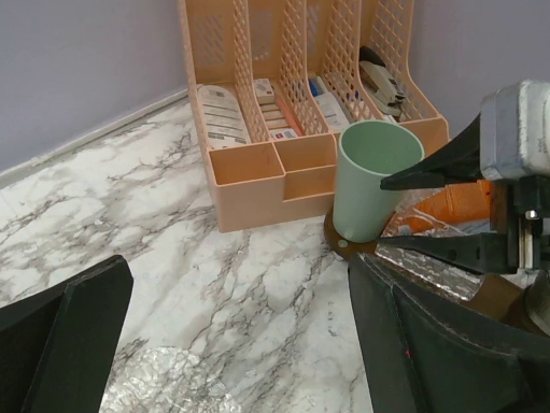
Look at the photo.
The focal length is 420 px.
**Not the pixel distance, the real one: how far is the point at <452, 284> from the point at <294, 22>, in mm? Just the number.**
428

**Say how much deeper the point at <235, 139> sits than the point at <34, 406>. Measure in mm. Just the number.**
557

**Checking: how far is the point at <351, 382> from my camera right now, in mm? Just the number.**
427

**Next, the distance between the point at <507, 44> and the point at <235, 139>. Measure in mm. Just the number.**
411

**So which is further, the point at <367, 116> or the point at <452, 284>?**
point at <367, 116>

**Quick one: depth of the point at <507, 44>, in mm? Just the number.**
606

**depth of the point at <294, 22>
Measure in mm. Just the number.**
620

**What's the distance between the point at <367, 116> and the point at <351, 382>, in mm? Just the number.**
366

